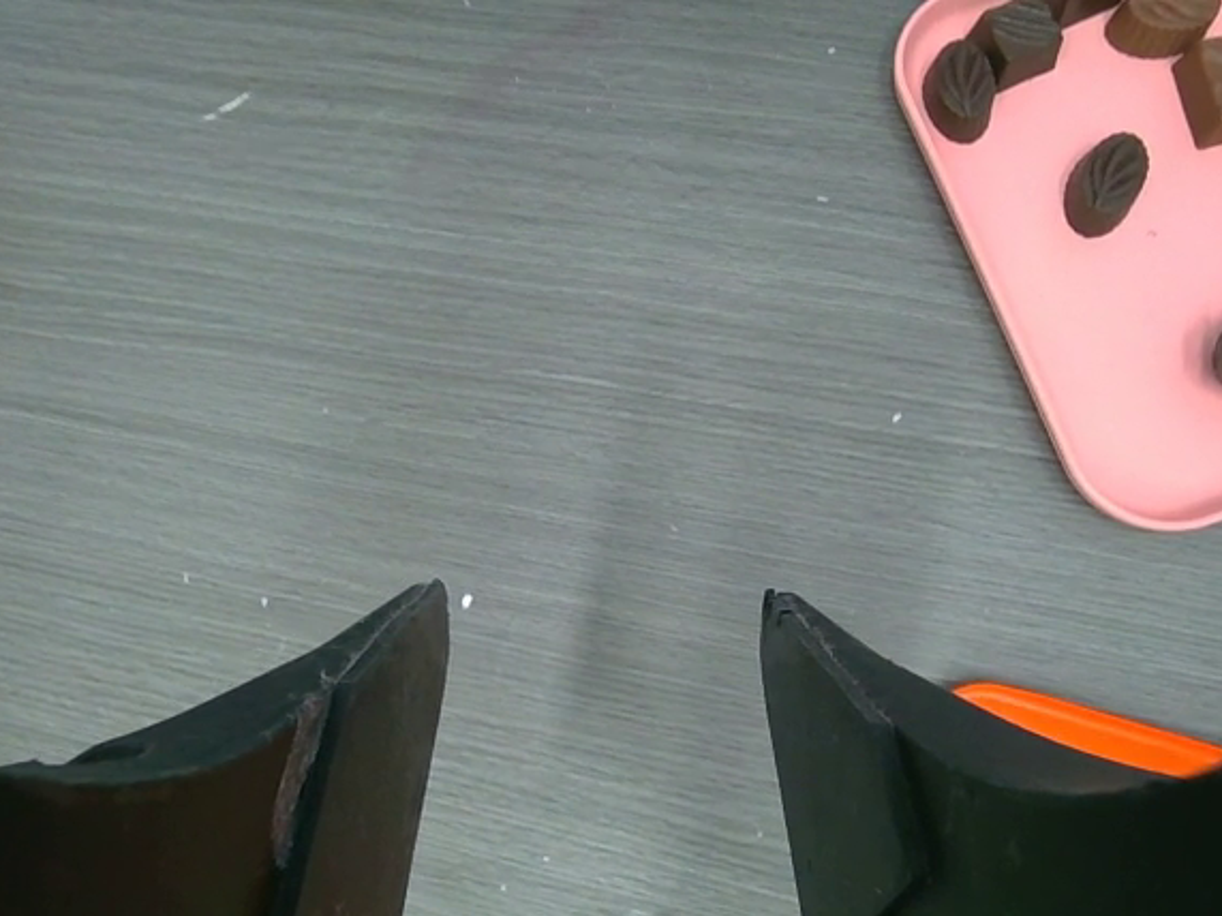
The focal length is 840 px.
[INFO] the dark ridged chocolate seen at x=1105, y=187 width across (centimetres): 2.3
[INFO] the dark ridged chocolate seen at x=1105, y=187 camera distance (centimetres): 29.5
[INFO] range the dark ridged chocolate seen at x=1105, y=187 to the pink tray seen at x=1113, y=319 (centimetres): 4.7
